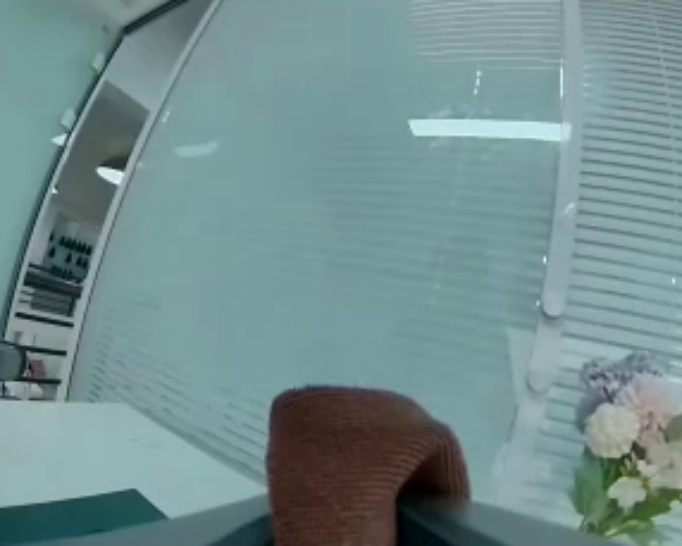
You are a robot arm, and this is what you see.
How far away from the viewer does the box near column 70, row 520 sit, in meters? Estimated at 0.199 m.
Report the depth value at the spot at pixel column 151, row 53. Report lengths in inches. About 65.0 in.
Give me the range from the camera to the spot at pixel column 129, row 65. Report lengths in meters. Depth: 1.695 m.
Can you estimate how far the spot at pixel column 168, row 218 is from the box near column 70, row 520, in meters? Estimated: 0.750 m.
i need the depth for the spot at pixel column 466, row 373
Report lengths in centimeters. I'd say 44.0 cm.
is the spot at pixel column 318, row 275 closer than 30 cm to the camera No.
